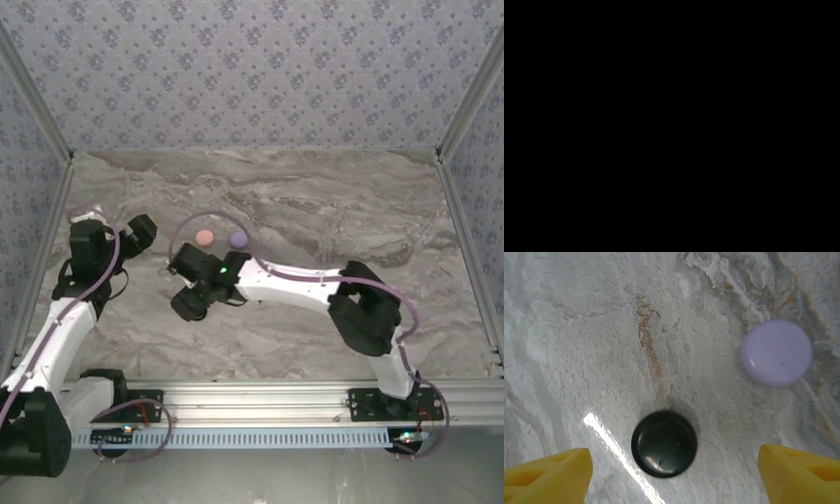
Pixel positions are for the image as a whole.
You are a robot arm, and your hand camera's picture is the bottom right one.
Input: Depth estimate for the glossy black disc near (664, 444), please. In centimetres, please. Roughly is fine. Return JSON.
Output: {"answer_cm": 15}
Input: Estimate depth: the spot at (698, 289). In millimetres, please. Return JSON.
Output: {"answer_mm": 169}
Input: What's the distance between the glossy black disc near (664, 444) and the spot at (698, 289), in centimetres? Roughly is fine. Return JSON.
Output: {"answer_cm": 13}
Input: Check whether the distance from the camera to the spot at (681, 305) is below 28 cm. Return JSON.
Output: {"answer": true}
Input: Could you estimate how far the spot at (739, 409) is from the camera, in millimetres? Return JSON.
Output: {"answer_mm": 161}
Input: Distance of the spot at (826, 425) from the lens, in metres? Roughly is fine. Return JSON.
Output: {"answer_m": 0.16}
